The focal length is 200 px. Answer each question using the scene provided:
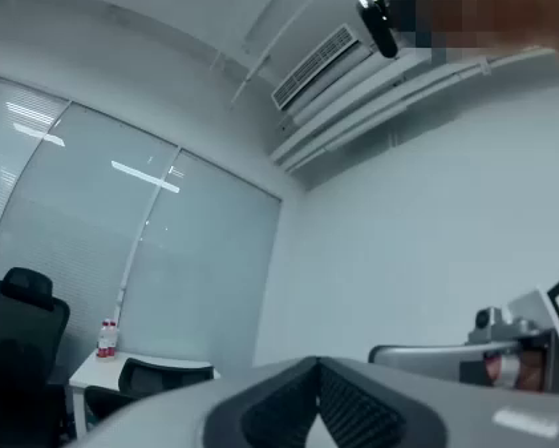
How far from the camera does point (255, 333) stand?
166.5 centimetres

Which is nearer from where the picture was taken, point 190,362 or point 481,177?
point 481,177

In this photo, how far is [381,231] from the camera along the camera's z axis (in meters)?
1.303

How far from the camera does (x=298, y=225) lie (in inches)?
87.00

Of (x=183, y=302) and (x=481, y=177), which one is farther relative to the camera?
(x=183, y=302)

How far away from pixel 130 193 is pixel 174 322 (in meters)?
1.064

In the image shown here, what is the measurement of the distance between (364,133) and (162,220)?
203.3 cm

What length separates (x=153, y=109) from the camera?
1.683 meters

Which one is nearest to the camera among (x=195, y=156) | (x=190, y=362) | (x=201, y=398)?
(x=201, y=398)

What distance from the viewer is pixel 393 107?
130.3 centimetres

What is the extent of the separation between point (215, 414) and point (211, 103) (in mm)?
2507

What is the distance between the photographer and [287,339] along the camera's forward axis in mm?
1608

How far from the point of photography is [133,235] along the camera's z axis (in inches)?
54.64

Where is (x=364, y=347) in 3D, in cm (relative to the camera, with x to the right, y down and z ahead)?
(52.5, 76.5, 102.4)

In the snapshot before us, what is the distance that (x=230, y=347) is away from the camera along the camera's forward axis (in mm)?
1507

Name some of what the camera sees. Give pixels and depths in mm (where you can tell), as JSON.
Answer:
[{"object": "chair", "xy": [158, 380], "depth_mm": 498}, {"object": "table", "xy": [121, 364]}]

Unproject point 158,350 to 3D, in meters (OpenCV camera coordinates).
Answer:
(-0.950, 0.907, 1.229)

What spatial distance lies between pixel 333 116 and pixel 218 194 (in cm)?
119.1
